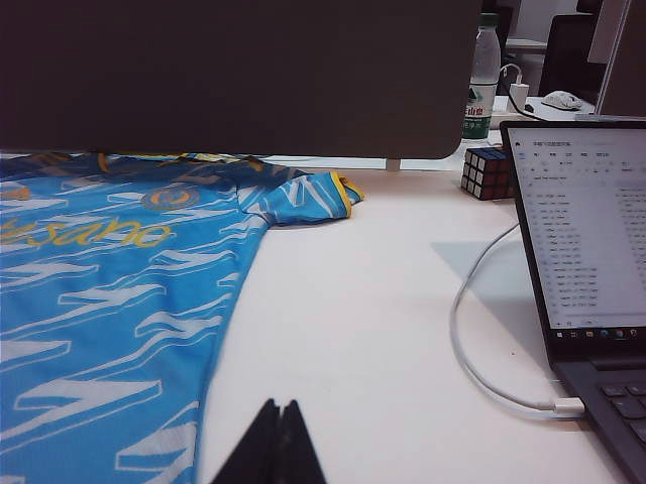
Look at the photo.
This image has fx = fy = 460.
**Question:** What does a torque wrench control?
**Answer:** How tightly a fastener is turned

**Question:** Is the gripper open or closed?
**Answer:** Closed, or nearly so.

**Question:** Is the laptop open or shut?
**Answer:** The laptop is open.

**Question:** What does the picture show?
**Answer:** A blue and white patterned jersey lies on a white table near a laptop with a cable plugged in, a puzzle cube and a plastic bottle, with a gripper at the bottom edge.

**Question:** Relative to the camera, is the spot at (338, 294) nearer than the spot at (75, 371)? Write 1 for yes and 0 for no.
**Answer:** 0

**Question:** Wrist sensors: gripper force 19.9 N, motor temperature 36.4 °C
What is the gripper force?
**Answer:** 19.9 N

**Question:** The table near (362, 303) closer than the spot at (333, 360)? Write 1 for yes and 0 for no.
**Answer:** 0

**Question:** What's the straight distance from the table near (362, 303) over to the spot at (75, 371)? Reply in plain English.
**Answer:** Measured point to point, the table near (362, 303) and the spot at (75, 371) are 23 centimeters apart.

